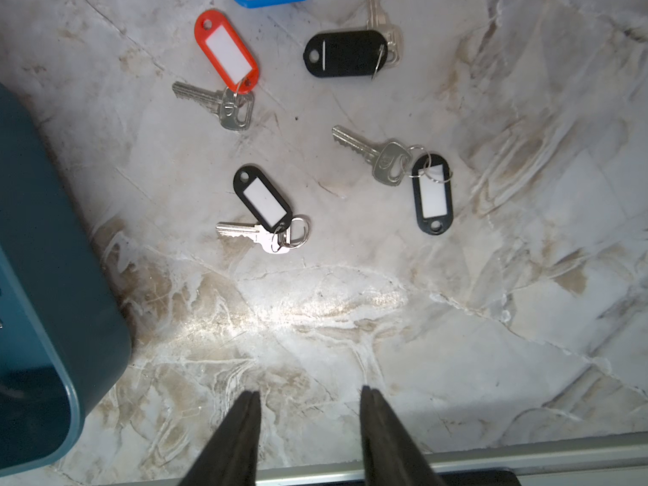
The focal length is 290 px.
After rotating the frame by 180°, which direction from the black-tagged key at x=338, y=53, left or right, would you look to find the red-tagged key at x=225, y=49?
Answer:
right
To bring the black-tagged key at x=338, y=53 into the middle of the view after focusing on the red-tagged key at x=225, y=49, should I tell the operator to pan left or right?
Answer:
right
